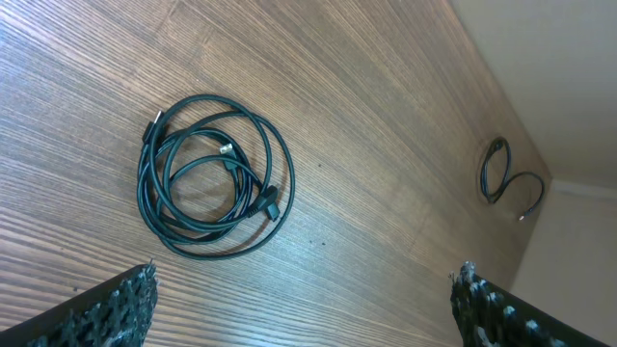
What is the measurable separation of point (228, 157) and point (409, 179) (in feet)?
1.01

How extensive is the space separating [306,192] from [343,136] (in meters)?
0.09

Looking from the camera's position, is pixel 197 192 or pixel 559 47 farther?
pixel 559 47

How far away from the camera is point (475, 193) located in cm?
63.0

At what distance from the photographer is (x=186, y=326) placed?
0.33 m

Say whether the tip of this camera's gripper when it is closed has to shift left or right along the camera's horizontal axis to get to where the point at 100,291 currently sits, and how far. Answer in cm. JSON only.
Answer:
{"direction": "left", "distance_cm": 4.8}

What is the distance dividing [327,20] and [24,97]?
0.30 m

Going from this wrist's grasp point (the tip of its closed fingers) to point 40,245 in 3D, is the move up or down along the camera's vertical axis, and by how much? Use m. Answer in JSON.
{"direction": "down", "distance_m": 0.024}

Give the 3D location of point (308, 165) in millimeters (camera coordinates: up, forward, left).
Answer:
(11, 390, 1)

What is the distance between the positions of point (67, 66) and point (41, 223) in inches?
5.04

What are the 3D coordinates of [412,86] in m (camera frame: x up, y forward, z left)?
(0.134, 0.475, -0.157)

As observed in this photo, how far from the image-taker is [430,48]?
486 millimetres

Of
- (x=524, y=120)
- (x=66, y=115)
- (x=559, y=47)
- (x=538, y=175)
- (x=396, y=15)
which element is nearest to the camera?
(x=66, y=115)

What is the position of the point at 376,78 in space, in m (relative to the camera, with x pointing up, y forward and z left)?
(0.133, 0.432, -0.093)

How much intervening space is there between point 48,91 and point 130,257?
0.16 metres

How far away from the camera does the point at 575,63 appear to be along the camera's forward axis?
0.50 m

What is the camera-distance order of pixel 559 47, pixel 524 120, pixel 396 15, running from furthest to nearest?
pixel 524 120 > pixel 559 47 > pixel 396 15

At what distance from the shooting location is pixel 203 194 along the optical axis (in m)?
0.32

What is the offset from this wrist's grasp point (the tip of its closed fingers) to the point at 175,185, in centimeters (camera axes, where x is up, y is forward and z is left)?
(2.3, 21.0, 12.9)

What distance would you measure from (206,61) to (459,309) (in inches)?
11.72

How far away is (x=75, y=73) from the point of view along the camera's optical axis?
24.9 cm

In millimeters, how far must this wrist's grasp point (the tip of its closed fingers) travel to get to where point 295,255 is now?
313

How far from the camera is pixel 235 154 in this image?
328 millimetres

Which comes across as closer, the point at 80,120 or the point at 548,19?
the point at 80,120

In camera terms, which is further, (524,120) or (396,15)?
(524,120)

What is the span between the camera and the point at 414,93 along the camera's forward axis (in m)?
0.48

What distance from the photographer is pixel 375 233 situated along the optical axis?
47.9 centimetres
